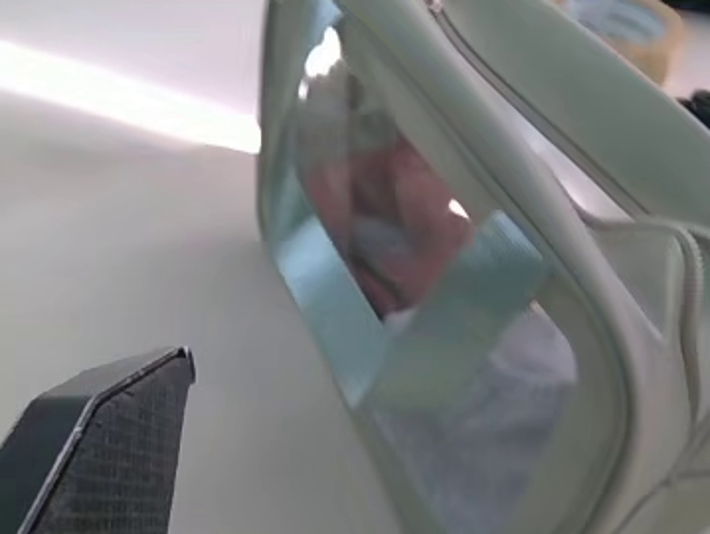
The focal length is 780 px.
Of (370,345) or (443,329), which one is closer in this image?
(443,329)

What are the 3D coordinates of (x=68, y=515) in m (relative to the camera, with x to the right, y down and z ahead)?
(-0.024, 0.021, 0.065)

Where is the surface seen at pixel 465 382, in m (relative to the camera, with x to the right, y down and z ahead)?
(0.032, 0.033, 0.221)

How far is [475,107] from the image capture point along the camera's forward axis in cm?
21.5

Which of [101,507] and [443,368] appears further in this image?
[443,368]

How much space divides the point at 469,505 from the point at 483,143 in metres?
0.12

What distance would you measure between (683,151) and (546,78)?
0.05 metres

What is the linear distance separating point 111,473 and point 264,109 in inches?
10.85

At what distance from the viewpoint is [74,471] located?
0.07 metres

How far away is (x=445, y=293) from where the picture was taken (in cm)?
21.7

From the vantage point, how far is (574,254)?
7.15 inches

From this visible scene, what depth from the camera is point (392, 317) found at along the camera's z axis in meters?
0.28

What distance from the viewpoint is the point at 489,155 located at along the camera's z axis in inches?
8.08

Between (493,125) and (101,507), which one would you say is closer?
(101,507)

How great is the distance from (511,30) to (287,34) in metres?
0.09

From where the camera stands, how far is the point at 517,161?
0.20 m

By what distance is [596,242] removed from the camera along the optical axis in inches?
7.41
